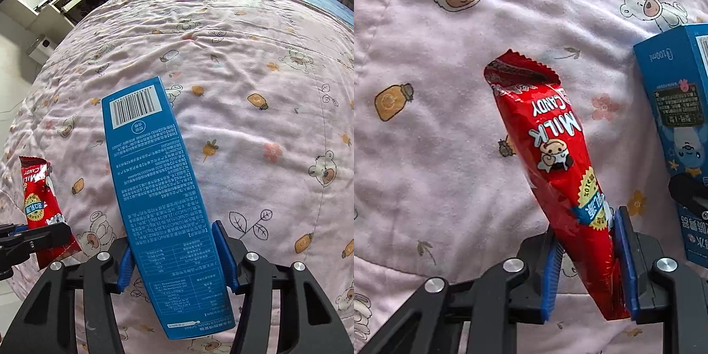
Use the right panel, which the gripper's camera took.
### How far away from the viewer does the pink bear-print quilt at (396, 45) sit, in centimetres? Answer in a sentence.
From the lens, the pink bear-print quilt at (396, 45) is about 12cm away.

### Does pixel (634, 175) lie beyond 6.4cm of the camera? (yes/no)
yes

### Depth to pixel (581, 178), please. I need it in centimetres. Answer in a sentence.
Pixel (581, 178) has a depth from the camera of 9cm.

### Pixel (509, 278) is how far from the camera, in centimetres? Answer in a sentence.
From the lens, pixel (509, 278) is about 8cm away.

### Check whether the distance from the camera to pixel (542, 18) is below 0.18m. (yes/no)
yes

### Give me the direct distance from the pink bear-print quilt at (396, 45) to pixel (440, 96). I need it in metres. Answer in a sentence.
The direct distance between the pink bear-print quilt at (396, 45) and pixel (440, 96) works out to 0.04m.

